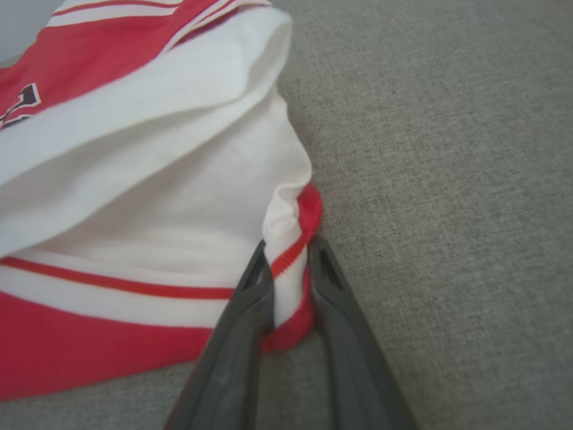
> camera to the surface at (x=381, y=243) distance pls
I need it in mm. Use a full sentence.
The distance from the camera to the surface at (x=381, y=243) is 91 millimeters.
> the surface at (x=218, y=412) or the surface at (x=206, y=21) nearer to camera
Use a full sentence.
Measured from the camera, the closer of the surface at (x=218, y=412) and the surface at (x=206, y=21) is the surface at (x=218, y=412).
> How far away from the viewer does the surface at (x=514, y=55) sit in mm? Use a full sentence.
Along the camera's viewing axis, the surface at (x=514, y=55) is 120 millimeters out.
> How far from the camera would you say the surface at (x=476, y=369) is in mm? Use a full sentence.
In this image, the depth of the surface at (x=476, y=369) is roughly 69 millimeters.
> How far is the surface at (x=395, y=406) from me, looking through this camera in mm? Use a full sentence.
Looking through the camera, the surface at (x=395, y=406) is about 51 millimeters away.
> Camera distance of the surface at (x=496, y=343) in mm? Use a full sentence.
By my estimate, the surface at (x=496, y=343) is 71 millimeters from the camera.
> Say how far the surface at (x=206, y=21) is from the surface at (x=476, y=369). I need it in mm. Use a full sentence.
The 3D distance between the surface at (x=206, y=21) and the surface at (x=476, y=369) comes to 193 millimeters.
